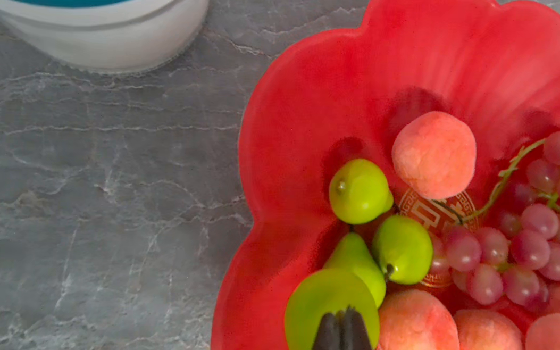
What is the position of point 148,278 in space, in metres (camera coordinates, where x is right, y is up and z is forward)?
(-0.055, -0.041, 0.178)

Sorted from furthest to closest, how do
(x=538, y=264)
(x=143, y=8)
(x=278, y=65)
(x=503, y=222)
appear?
1. (x=503, y=222)
2. (x=538, y=264)
3. (x=278, y=65)
4. (x=143, y=8)

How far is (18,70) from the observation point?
171 millimetres

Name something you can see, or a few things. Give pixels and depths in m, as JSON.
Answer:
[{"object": "fruit bowl", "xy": [443, 48], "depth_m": 0.182}]

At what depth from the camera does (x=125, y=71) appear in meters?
0.170

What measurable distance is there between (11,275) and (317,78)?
143mm

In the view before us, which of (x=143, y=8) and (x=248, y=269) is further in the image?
(x=248, y=269)

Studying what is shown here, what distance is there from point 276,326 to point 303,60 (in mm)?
100

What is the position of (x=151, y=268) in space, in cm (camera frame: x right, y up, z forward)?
(-5.4, -3.7, 17.8)

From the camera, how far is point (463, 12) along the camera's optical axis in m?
0.168

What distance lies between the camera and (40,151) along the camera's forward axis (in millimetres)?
172

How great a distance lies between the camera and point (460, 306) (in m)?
0.195

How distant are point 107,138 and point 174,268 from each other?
0.063m

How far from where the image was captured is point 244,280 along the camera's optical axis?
139mm

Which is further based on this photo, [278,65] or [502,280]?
[502,280]

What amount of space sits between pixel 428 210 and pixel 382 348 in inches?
2.91

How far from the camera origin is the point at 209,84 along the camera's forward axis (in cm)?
18.5

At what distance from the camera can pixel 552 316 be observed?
161 millimetres
